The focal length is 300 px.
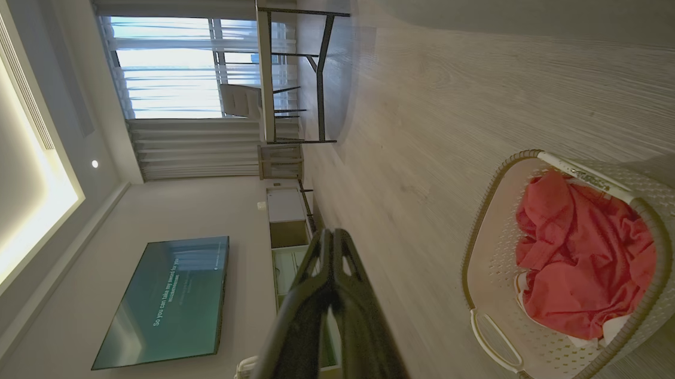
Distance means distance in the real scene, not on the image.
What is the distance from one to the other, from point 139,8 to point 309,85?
2.226m

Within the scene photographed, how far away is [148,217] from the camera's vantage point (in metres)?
3.557

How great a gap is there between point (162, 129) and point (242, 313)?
289.9 cm

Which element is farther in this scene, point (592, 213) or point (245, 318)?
point (245, 318)

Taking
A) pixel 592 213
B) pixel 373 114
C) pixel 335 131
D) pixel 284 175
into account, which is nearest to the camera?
pixel 592 213

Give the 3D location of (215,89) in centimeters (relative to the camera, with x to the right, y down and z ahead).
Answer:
(-163.3, -134.6, 389.8)

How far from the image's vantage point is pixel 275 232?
2.604 m

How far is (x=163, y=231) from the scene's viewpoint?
11.027 feet

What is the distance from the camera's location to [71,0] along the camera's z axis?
2895 mm

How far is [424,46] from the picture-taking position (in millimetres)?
858

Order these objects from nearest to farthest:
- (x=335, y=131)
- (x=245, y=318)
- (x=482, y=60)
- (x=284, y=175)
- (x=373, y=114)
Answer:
(x=482, y=60) < (x=373, y=114) < (x=335, y=131) < (x=245, y=318) < (x=284, y=175)

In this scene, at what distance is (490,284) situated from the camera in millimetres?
512

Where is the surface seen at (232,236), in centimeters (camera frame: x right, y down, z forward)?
(-120.1, 54.4, 336.0)

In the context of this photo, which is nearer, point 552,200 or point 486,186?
point 552,200

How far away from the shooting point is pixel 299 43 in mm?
3219

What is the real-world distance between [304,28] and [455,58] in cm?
260.3

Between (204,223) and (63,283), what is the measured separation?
1.399 meters

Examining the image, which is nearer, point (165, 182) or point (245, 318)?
point (245, 318)

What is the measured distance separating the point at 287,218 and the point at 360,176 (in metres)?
1.232

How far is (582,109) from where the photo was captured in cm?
44.7

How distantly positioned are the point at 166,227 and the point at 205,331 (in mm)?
1706

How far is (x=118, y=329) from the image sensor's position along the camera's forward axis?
84.08 inches

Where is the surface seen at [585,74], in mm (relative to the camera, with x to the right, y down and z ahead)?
(368, -171, 437)
